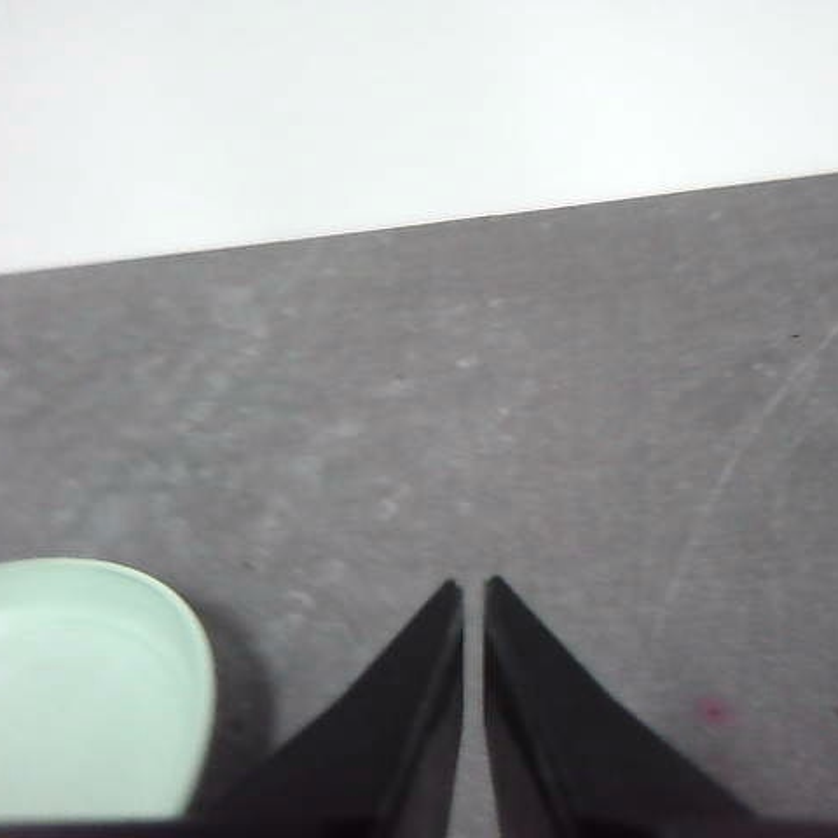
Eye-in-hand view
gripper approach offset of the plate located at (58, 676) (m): 0.139
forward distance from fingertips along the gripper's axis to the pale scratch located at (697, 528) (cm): 17.9
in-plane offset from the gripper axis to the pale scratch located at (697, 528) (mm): 92 right, 87 down
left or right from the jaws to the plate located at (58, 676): left
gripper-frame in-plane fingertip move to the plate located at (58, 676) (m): 0.156 left, 0.128 down
